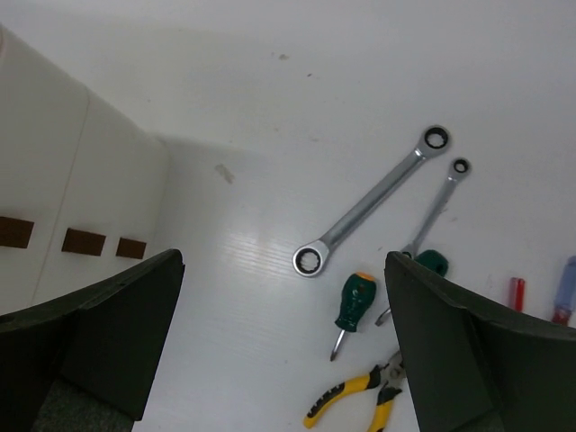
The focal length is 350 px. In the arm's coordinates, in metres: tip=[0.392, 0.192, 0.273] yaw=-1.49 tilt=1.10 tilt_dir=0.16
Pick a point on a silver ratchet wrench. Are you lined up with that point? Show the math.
Silver ratchet wrench: at (373, 200)
Going straight down, the gripper lands at: (327, 280)
Offset right in the image ≈ 0.053 m
Offset up in the image ≈ 0.090 m
Image right, in the arm's axes = (cos(yaw), sin(yaw)) = (cos(-1.49), sin(-1.49)) = (0.081, -0.997)
Image up, in the arm's axes = (-sin(yaw), cos(yaw)) = (0.997, 0.081)
Move = offset right · image right + offset up · image up = 0.053 · (0.081, -0.997) + 0.090 · (0.997, 0.081) = (0.094, -0.046) m
Target = tip + move = (0.392, 0.192) + (0.094, -0.046) = (0.486, 0.146) m
Distance to move = √(0.094² + (-0.046)²) = 0.105 m
Lined up (within 0.02 m)? 0.105 ≥ 0.02, so no
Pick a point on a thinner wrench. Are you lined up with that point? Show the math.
Thinner wrench: at (437, 202)
Going straight down, the gripper lands at: (327, 280)
Offset right in the image ≈ 0.123 m
Offset up in the image ≈ 0.084 m
Image right, in the arm's axes = (cos(yaw), sin(yaw)) = (cos(-1.49), sin(-1.49)) = (0.081, -0.997)
Image up, in the arm's axes = (-sin(yaw), cos(yaw)) = (0.997, 0.081)
Move = offset right · image right + offset up · image up = 0.123 · (0.081, -0.997) + 0.084 · (0.997, 0.081) = (0.094, -0.116) m
Target = tip + move = (0.392, 0.192) + (0.094, -0.116) = (0.486, 0.076) m
Distance to move = √(0.094² + (-0.116)²) = 0.149 m
Lined up (within 0.02 m)? 0.149 ≥ 0.02, so no
